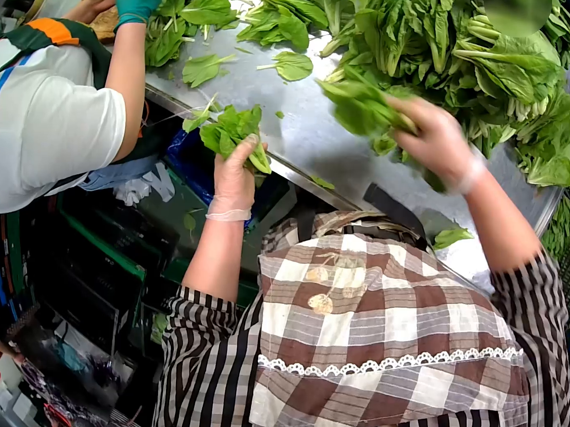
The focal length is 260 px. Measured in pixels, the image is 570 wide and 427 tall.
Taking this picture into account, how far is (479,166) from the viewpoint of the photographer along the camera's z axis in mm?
247

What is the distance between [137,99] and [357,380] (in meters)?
0.435

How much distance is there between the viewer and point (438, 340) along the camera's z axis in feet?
0.524

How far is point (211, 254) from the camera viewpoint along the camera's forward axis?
0.361 metres

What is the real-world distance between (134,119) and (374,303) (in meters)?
0.387

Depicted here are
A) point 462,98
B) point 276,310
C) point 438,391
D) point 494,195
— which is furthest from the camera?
point 462,98

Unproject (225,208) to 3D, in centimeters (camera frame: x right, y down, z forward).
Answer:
(-8.9, -0.7, 37.7)

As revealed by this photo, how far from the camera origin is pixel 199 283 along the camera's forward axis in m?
0.347

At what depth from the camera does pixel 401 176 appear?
1.641ft

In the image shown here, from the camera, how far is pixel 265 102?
45.6 cm

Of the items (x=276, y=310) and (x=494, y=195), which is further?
(x=494, y=195)

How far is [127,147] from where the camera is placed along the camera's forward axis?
1.064ft

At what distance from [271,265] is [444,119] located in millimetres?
266

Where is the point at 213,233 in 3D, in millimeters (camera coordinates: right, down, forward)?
(-106, 30, 368)

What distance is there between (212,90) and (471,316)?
52.9 cm

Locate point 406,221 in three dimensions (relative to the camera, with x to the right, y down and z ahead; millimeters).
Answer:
(179, 11, 348)

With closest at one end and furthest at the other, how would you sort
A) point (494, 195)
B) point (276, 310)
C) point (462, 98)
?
point (276, 310) → point (494, 195) → point (462, 98)

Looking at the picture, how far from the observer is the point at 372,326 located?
0.189 m

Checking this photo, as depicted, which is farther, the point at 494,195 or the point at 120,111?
the point at 120,111

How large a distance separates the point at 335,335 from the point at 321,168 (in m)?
0.358

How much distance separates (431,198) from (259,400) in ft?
1.741

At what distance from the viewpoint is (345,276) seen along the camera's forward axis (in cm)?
23.7
